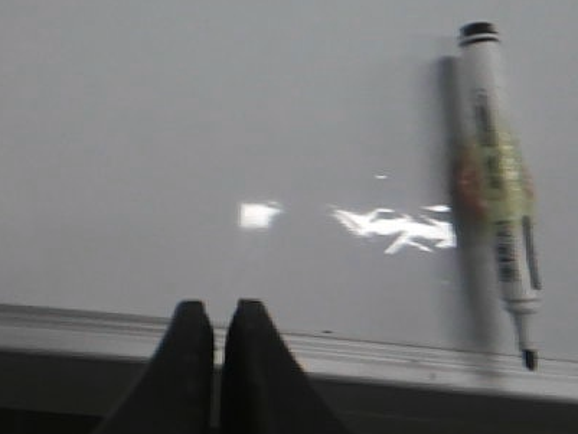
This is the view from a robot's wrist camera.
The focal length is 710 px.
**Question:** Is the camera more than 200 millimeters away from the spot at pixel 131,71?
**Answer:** Yes.

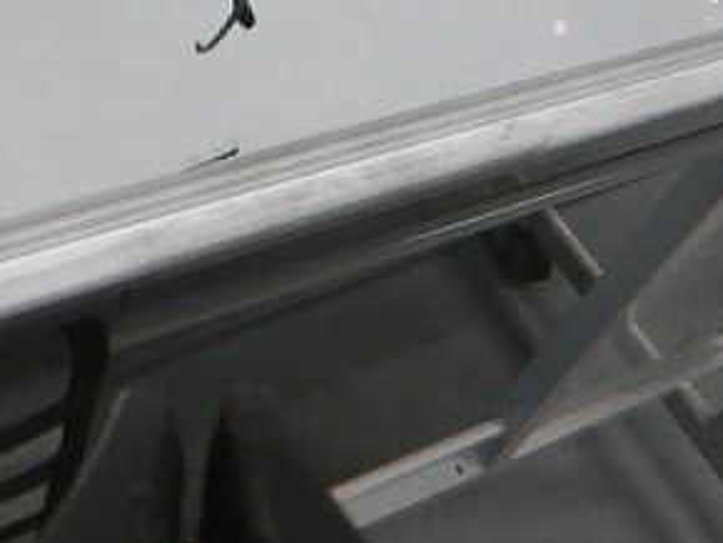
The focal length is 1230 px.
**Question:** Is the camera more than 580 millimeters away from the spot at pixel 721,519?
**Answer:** Yes.

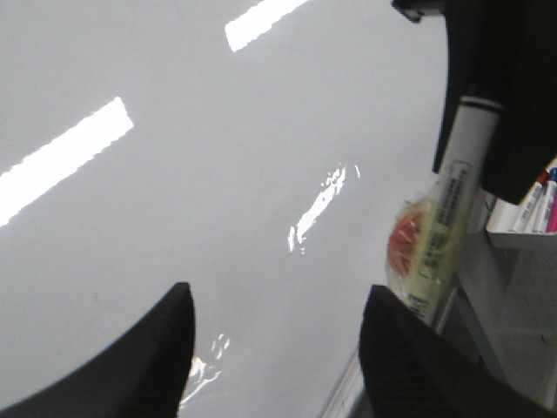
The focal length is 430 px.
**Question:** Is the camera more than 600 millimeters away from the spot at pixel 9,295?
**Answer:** No.

